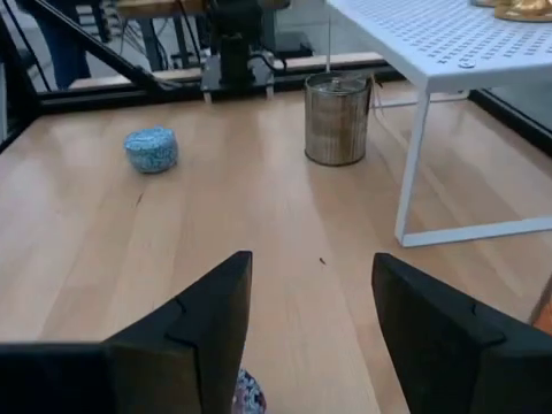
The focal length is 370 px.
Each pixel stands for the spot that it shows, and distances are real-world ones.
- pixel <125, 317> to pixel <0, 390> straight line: 11 inches.
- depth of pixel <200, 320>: 3 inches.
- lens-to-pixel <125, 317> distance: 11 inches.
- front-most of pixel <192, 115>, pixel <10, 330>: Pixel <10, 330>.
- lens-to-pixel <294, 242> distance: 14 inches.
